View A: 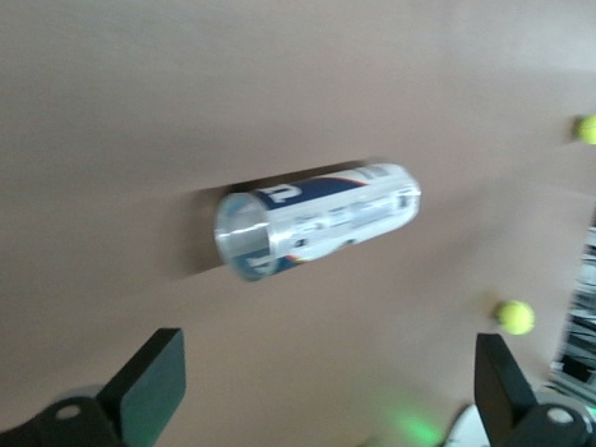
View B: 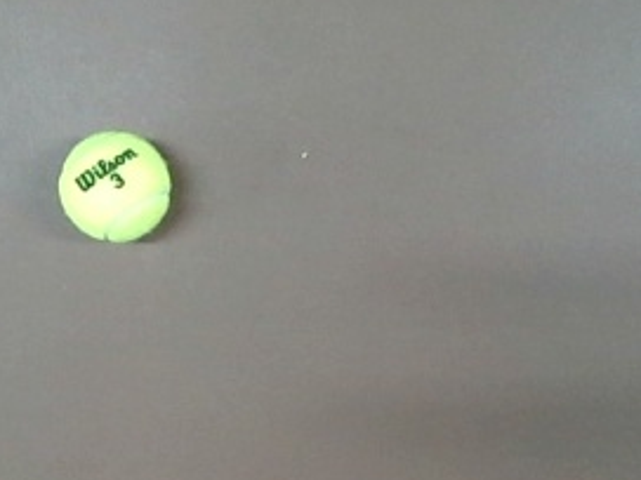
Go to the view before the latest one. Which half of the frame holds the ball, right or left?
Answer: Right.
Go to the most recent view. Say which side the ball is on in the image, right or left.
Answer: Left.
